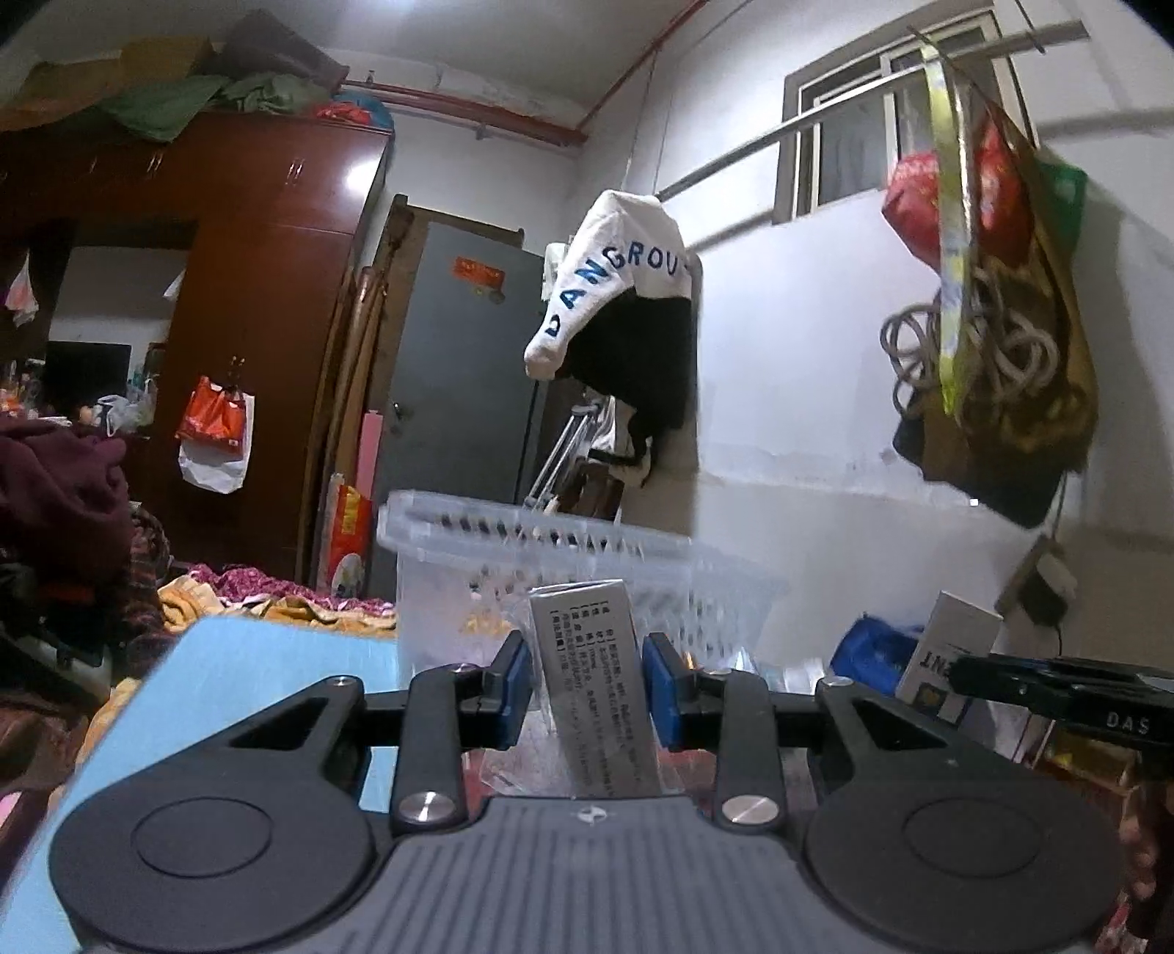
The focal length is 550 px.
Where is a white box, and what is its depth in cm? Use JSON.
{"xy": [585, 630], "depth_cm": 14.2}
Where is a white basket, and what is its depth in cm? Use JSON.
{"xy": [470, 558], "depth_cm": 28.3}
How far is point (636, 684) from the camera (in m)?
0.14
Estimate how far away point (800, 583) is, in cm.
105.2
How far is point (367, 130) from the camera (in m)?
1.94
